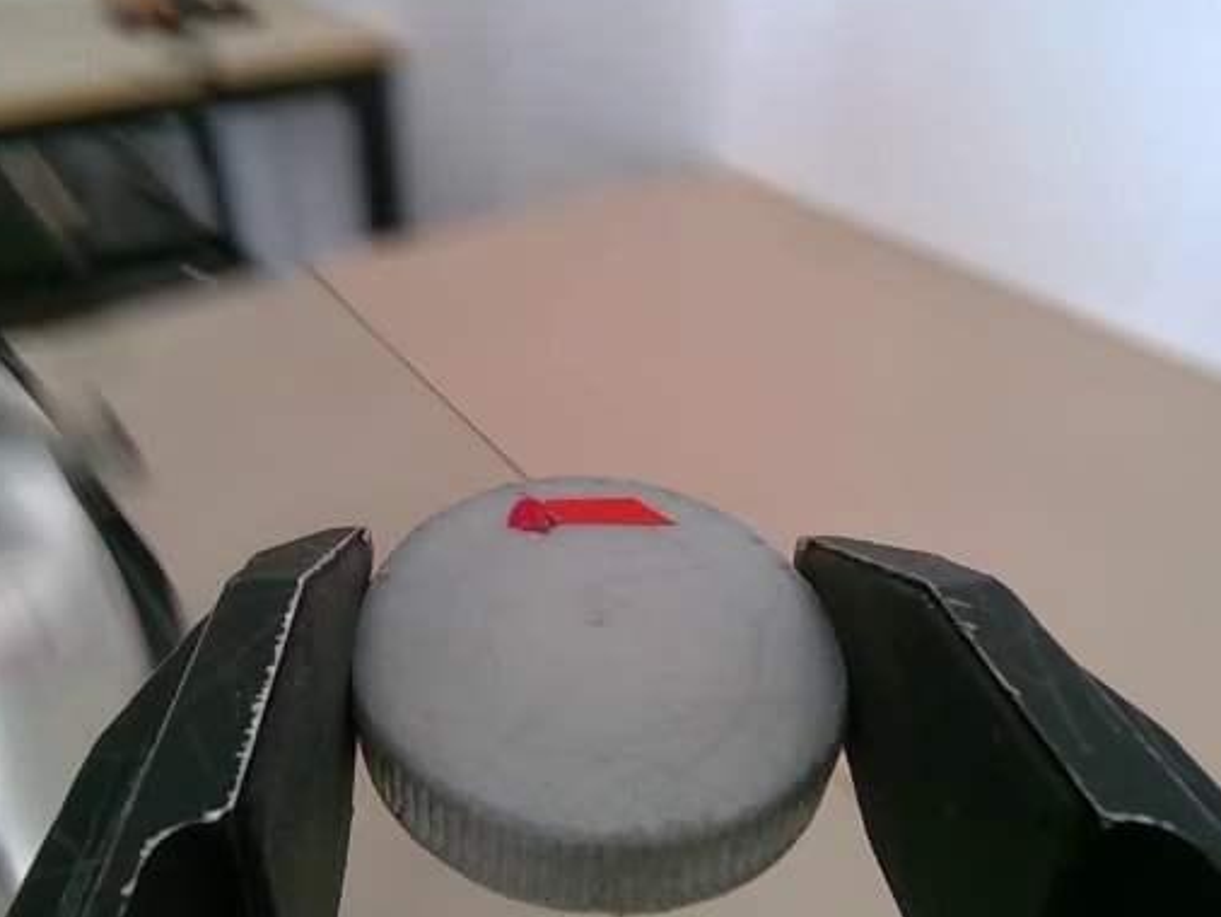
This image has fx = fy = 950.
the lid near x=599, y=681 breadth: 4.3 centimeters
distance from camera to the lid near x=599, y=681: 8.4 centimeters
